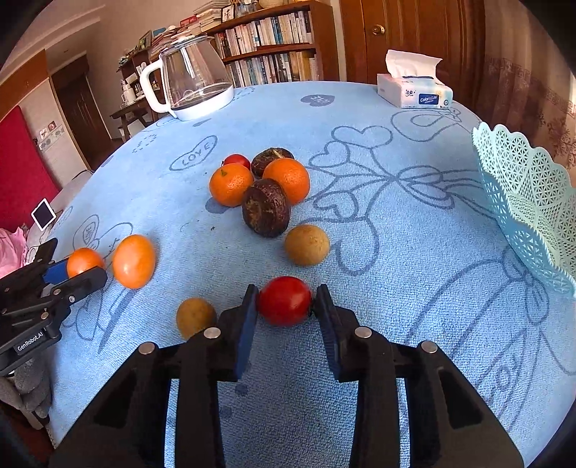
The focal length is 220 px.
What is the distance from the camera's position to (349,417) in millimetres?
80

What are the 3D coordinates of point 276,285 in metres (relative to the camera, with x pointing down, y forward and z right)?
(0.026, 0.114, -0.005)

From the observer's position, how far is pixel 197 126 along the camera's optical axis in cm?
34.3

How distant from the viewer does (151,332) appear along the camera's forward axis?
12.3cm

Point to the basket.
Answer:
(529, 202)

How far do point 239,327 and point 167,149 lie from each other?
1.115 feet

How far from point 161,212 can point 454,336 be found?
27.1 centimetres

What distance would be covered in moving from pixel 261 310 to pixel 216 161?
0.202 m

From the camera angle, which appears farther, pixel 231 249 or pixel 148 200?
pixel 148 200

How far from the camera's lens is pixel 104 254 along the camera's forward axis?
0.182 meters

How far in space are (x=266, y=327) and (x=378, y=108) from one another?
352 millimetres

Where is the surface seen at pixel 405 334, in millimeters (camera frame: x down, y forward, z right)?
(56, 103, 68)

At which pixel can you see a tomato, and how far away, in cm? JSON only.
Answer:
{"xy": [286, 301], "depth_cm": 10.9}

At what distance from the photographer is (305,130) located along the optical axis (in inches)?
10.33

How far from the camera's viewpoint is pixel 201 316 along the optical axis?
0.112 metres

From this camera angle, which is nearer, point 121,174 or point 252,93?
point 121,174

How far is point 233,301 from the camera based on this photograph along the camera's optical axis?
0.135m

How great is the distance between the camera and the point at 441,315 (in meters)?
0.104

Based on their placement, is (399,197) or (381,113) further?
(381,113)
